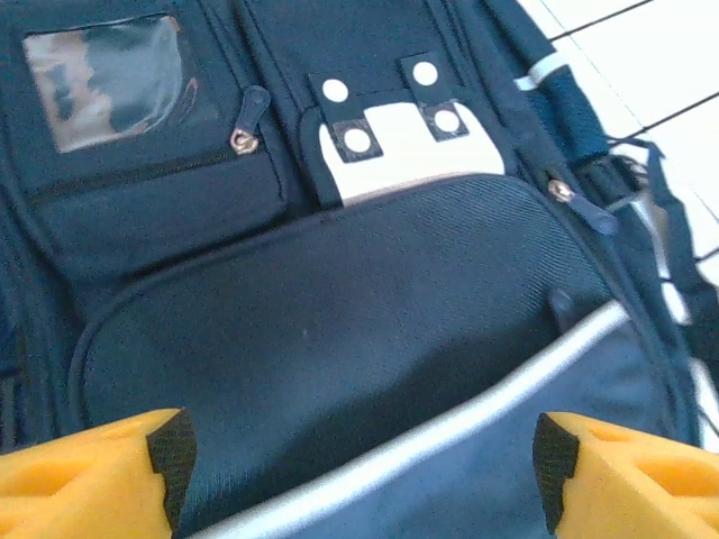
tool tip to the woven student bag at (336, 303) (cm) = 8.9
